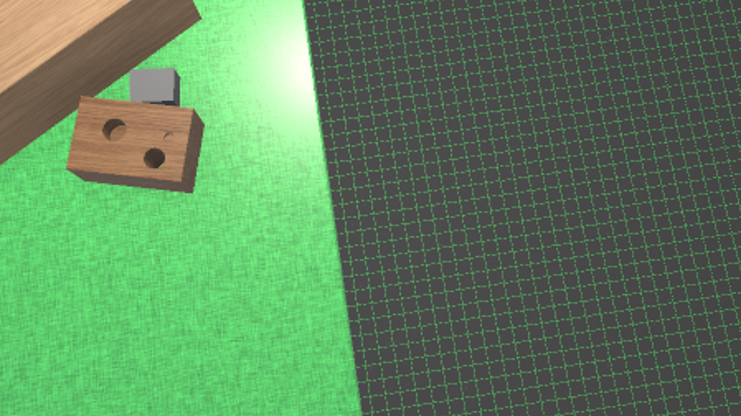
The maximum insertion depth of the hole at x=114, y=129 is 0.021 metres.
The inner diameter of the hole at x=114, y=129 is 0.022 metres.
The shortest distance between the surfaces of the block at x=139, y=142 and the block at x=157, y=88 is 0.006 metres.
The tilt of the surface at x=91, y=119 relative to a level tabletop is 0°.
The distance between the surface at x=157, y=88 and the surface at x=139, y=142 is 0.067 metres.
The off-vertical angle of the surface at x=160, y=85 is 90°.
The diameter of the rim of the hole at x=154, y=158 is 0.020 metres.
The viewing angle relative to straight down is 12°.
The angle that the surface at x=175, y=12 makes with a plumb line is 0°.
